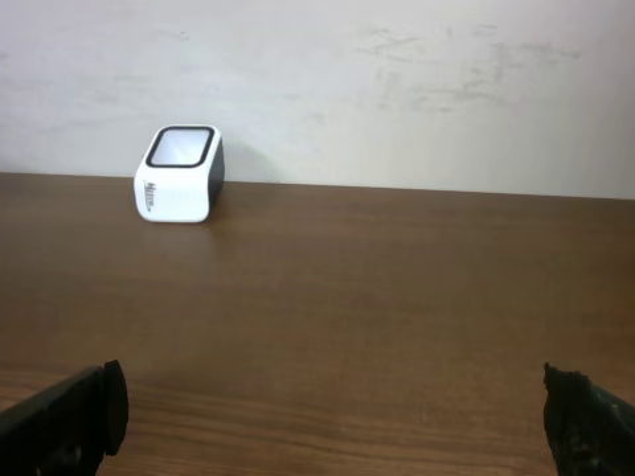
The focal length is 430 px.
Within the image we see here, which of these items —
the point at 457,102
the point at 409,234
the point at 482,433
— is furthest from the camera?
the point at 457,102

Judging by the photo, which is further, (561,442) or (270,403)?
(270,403)

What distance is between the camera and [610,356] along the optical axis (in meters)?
0.33

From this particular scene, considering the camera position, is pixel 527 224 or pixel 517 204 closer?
pixel 527 224

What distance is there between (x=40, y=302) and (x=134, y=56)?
35.8 cm

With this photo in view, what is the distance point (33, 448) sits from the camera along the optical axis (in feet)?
0.23

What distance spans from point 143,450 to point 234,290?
6.72 inches

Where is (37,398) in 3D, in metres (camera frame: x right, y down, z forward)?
(-0.050, 0.029, 0.076)

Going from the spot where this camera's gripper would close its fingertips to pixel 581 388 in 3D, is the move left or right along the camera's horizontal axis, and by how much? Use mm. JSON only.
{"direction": "right", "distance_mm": 50}

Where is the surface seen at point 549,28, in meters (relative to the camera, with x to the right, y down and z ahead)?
(0.277, -0.250, 0.501)

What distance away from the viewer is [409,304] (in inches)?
15.41

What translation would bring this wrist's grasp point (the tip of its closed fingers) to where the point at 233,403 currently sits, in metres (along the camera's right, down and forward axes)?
(-0.059, 0.081, 0.203)

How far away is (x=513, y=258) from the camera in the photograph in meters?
0.46

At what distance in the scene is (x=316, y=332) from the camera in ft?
1.18

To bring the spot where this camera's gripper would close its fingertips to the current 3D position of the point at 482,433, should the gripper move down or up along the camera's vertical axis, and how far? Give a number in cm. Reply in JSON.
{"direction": "down", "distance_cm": 9.2}

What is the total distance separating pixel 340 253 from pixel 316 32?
0.29 m

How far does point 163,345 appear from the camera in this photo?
349 mm

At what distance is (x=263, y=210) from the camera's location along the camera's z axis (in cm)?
56.4

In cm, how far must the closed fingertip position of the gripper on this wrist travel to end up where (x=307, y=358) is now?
24.8

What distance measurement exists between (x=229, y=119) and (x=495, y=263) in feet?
1.31

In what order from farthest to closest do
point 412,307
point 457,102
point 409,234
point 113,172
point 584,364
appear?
point 113,172 > point 457,102 > point 409,234 > point 412,307 > point 584,364

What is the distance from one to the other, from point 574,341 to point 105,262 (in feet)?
1.50

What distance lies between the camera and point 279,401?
0.984ft

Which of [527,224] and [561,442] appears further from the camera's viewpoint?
[527,224]

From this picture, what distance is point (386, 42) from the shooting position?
534 mm

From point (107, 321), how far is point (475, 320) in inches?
12.64

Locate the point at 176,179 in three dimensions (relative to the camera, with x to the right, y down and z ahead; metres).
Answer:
(-0.166, -0.069, 0.509)
